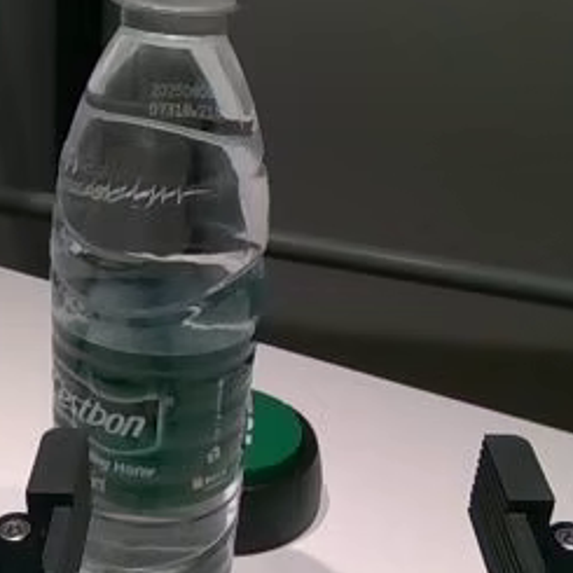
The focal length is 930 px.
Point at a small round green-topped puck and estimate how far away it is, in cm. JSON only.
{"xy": [281, 461], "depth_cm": 36.0}
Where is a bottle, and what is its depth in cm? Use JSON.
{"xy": [162, 183], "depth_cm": 23.1}
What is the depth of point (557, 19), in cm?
76.8
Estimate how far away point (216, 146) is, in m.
0.23
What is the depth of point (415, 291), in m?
0.93
